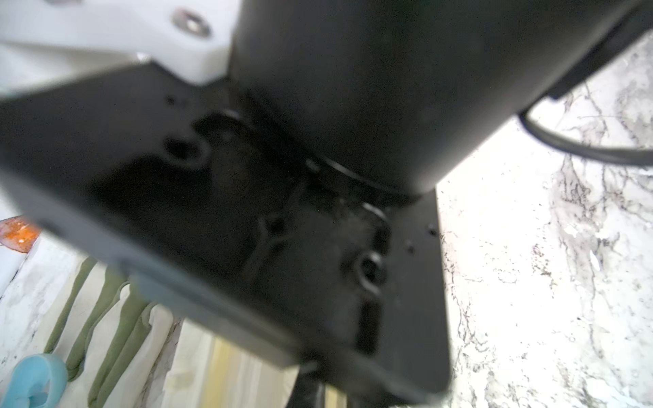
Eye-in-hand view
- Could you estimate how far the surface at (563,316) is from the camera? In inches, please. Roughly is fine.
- approx. 6 in
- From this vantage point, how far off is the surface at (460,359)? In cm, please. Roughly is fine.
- approx. 16 cm
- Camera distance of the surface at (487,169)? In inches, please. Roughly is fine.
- approx. 8 in
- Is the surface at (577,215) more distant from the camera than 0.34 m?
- no
